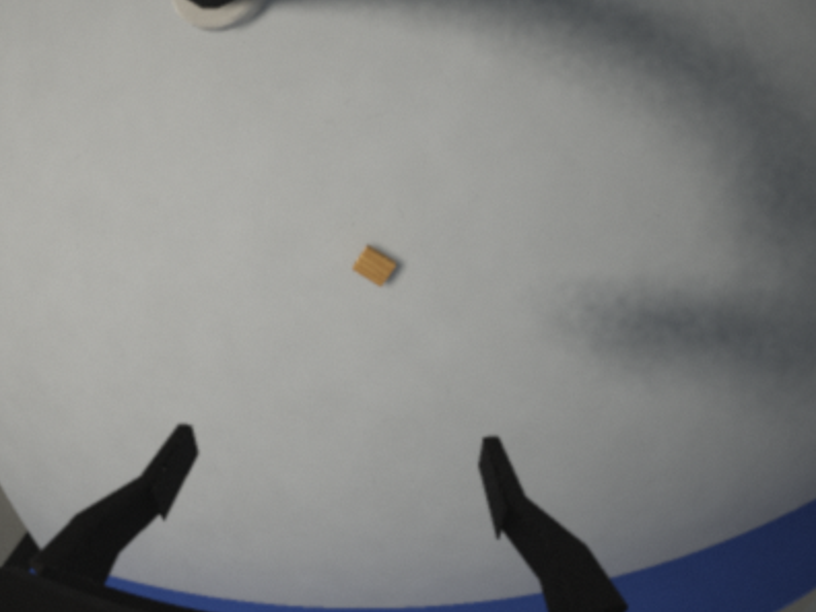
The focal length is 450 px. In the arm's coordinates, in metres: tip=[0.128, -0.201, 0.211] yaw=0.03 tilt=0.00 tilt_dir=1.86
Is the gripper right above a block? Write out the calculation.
Block: pixel (374, 264)
Spot straight below the gripper: (367, 242)
Error right in the picture ≈ 0.006 m
Error up in the picture ≈ -0.015 m
Picture right, in the arm's axes = (cos(yaw), sin(yaw)) = (cos(0.03), sin(0.03)) = (1.000, 0.030)
Picture up, in the arm's axes = (-sin(yaw), cos(yaw)) = (-0.030, 1.000)
Move = error right × picture right + error up × picture up = 0.006 × (1.000, 0.030) + (-0.015) × (-0.030, 1.000) = (0.006, -0.015) m
Target = tip + move = (0.128, -0.201) + (0.006, -0.015) = (0.134, -0.216) m
Distance to move = √(0.006² + (-0.015)²) = 0.016 m
Lined up (within 0.02 m)? 0.016 < 0.02, so yes
